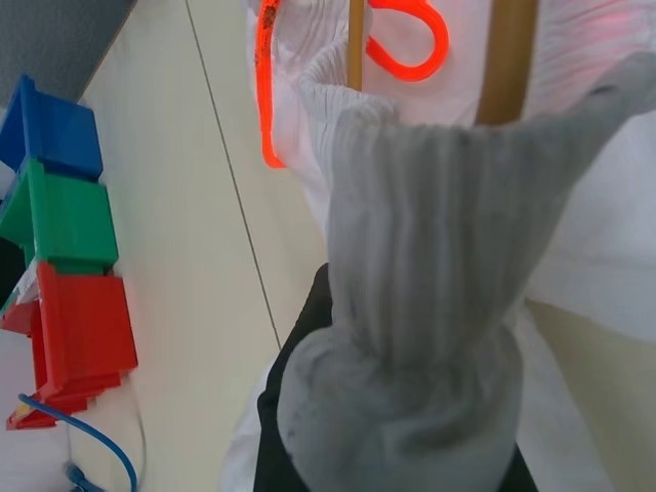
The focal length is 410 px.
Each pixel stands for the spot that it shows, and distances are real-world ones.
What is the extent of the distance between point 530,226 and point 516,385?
0.126 ft

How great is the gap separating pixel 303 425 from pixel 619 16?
178 mm

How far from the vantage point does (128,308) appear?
1.351ft

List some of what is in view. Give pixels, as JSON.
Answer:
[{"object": "wire hanger", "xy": [440, 43]}]

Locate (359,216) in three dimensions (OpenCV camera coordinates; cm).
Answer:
(0.8, -0.8, 9.8)

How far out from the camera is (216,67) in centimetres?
33.3

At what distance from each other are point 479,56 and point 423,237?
0.135 metres

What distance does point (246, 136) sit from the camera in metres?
0.299

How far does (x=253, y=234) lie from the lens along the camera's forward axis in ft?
0.934

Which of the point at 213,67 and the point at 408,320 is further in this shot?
the point at 213,67

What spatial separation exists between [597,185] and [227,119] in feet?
0.852

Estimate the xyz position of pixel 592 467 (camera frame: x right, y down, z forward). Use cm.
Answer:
(9.5, 7.8, 14.2)

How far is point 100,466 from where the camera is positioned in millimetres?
412

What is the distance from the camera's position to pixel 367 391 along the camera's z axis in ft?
0.273

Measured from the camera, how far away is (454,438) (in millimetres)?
78

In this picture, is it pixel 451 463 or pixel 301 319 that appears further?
pixel 301 319

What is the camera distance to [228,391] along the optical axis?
0.947 ft

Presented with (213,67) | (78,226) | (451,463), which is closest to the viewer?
(451,463)
